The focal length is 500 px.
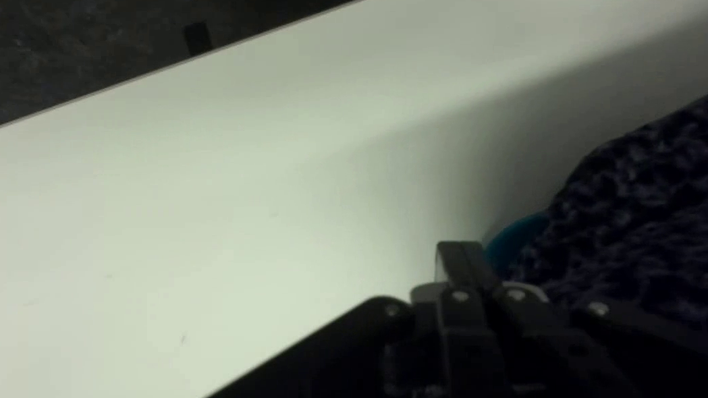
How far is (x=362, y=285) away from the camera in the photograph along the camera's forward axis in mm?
302

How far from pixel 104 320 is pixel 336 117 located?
0.197 m

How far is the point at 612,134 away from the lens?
273 mm

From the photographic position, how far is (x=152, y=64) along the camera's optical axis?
43.61 inches

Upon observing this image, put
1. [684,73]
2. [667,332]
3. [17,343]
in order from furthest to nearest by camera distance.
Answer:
[17,343] → [684,73] → [667,332]

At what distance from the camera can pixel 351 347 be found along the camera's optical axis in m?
0.104

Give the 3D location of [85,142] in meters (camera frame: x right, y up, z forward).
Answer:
(-0.152, 0.032, 0.286)

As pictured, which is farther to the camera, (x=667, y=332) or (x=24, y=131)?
(x=24, y=131)

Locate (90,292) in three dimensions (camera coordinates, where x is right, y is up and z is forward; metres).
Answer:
(-0.164, -0.058, 0.311)

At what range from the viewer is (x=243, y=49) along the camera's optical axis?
271 millimetres

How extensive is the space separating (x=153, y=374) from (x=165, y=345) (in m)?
0.025

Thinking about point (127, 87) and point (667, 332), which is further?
point (127, 87)

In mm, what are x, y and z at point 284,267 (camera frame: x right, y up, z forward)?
(-42, -42, 301)

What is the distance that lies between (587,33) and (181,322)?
0.952ft

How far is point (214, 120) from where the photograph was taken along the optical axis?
0.921ft

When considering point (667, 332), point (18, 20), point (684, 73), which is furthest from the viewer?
point (18, 20)

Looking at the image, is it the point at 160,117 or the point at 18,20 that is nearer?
the point at 160,117

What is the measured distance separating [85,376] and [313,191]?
0.200 metres

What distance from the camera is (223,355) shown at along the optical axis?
1.050ft

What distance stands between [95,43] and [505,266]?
1.102 meters

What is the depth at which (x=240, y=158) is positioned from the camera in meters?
0.285

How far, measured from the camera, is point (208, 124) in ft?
0.922

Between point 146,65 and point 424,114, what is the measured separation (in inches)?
39.39
